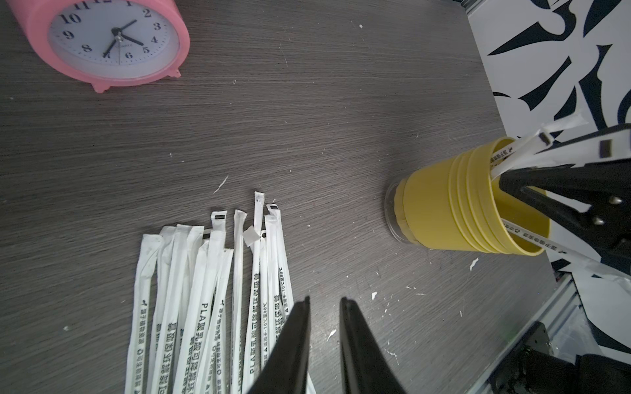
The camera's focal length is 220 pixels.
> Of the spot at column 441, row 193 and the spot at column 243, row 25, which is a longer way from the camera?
The spot at column 243, row 25
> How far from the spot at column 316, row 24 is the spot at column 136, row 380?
45 cm
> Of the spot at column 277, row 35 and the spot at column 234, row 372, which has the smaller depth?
The spot at column 234, row 372
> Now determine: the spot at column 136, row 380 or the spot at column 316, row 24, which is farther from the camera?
The spot at column 316, row 24
